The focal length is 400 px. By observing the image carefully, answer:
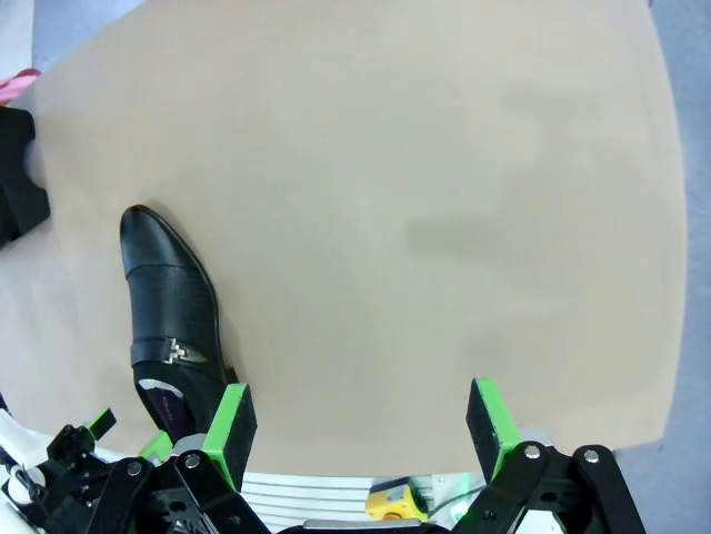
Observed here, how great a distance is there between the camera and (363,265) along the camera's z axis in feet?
1.22

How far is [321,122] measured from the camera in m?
0.34

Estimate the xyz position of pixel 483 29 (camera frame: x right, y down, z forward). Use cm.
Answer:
(11.1, -21.1, 29.1)

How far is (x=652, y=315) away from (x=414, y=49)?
33.4 cm

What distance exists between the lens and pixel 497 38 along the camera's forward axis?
0.29 meters

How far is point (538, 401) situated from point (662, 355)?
0.477 ft

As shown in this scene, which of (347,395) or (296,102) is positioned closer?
(296,102)

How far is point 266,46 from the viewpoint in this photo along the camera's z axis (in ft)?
1.09

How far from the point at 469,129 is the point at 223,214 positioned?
0.24 meters

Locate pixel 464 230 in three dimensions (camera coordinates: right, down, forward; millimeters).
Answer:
(96, -39, 342)

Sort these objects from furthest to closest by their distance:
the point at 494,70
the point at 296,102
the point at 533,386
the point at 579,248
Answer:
the point at 533,386
the point at 296,102
the point at 579,248
the point at 494,70

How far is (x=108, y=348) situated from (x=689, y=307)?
94.7 centimetres

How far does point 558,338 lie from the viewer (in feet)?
1.14

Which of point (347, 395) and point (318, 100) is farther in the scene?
point (347, 395)

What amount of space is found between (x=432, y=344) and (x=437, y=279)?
6.4 centimetres

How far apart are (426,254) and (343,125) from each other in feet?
0.44

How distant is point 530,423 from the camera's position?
37.7 cm

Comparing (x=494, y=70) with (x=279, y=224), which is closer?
(x=494, y=70)

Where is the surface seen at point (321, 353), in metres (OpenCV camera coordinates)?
(-0.033, 0.079, 0.405)

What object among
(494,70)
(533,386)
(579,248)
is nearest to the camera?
(494,70)

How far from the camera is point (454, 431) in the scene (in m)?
0.40

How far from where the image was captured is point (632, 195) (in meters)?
0.30

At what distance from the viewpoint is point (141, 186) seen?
15.78 inches
